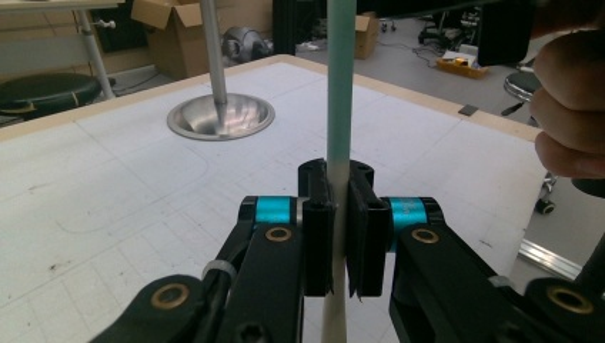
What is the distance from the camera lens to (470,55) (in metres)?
2.649

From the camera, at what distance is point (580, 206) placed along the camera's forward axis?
49.82 inches

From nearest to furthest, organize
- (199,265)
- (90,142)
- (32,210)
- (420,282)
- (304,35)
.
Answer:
(420,282) → (199,265) → (32,210) → (90,142) → (304,35)

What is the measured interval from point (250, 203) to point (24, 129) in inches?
18.25

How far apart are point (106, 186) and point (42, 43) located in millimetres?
1845

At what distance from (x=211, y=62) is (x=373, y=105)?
9.84 inches

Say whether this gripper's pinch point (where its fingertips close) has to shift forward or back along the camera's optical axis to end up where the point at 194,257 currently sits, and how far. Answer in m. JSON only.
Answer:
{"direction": "forward", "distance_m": 0.128}

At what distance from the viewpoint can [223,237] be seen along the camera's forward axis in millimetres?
258

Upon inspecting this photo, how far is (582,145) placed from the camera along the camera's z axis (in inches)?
4.64

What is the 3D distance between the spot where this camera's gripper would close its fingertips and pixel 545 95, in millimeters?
101

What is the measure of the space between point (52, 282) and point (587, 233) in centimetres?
155.0

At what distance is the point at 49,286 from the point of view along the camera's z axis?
21.7 centimetres

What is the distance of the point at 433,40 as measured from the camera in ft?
11.111

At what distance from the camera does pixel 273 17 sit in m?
1.437

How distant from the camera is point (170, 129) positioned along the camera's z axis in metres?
0.404

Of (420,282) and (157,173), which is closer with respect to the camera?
(420,282)

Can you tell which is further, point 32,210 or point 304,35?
point 304,35

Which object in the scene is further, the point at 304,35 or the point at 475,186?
the point at 304,35

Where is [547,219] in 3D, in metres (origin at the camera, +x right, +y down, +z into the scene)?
(0.955, 0.187, 1.200)

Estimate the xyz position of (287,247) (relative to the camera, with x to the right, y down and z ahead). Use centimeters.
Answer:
(-0.3, 1.6, 6.5)

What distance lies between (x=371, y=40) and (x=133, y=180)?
3.022 metres

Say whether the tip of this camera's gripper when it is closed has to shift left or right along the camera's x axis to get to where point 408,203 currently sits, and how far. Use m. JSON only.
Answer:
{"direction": "right", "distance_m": 0.019}

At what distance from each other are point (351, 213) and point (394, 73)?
271.8 cm

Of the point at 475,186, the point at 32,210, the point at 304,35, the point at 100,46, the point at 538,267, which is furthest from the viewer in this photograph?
the point at 304,35

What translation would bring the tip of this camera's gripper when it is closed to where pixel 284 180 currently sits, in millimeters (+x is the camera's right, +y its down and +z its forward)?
(-28, 2, 211)

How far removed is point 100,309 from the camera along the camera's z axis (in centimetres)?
20.4

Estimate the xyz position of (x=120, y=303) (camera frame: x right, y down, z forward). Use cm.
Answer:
(-12.3, 9.0, 20.8)
